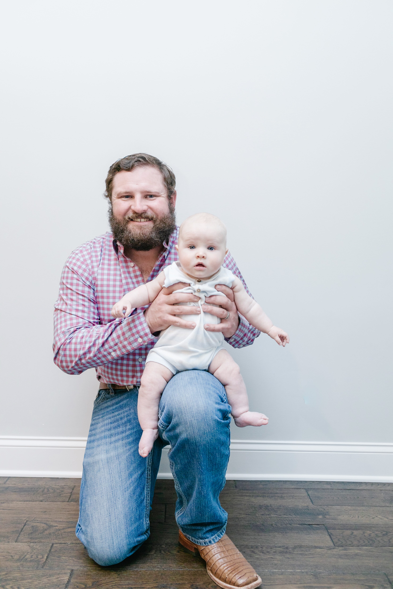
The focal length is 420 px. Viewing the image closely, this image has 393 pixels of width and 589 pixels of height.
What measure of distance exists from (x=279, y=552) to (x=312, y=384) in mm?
804

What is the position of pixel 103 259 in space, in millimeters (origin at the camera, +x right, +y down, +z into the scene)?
(-375, -141, 1712)

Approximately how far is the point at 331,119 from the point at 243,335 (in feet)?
3.59

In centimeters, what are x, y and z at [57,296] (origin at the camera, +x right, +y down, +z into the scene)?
(-67, 1, 204)

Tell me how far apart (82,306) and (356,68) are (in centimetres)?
162

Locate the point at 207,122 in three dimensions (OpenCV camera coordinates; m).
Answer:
(0.05, -0.79, 1.94)

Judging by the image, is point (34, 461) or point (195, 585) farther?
point (34, 461)

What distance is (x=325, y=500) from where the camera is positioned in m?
1.88

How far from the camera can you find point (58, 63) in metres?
1.91

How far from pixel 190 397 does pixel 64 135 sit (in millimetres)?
1353

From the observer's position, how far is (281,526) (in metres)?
1.67

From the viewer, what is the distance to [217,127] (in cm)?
195

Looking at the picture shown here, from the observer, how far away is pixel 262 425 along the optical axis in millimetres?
1619

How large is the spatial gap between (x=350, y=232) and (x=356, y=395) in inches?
31.8

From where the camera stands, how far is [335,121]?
1.96 metres

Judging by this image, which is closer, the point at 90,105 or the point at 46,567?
the point at 46,567

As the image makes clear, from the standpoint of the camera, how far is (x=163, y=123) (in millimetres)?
1944

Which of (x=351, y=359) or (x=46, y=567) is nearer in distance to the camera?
(x=46, y=567)

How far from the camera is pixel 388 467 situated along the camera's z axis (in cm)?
209

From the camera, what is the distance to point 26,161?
197 centimetres

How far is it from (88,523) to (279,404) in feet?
3.44
